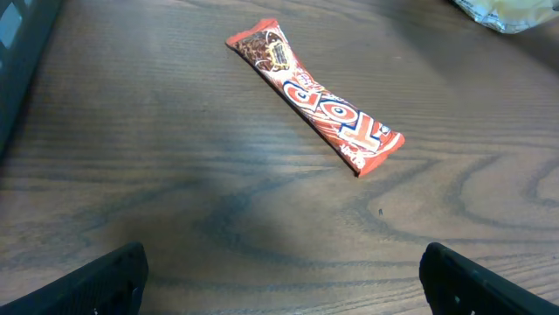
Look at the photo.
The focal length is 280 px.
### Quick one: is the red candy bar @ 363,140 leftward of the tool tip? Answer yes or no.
no

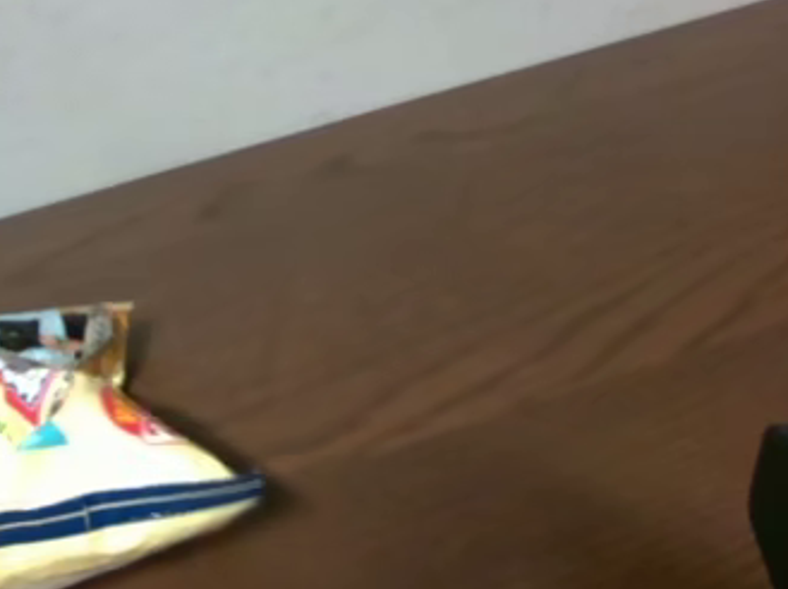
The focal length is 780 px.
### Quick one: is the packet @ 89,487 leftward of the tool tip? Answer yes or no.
yes

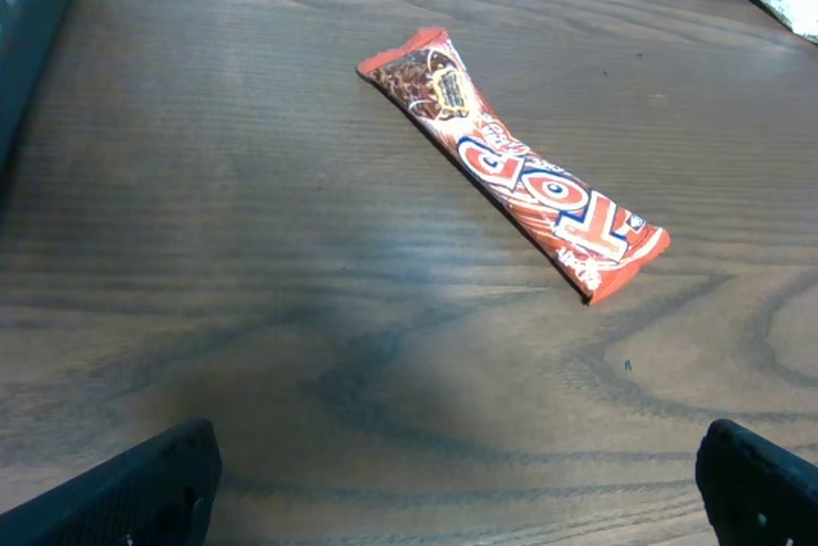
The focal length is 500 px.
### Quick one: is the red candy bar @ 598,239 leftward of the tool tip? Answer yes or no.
no

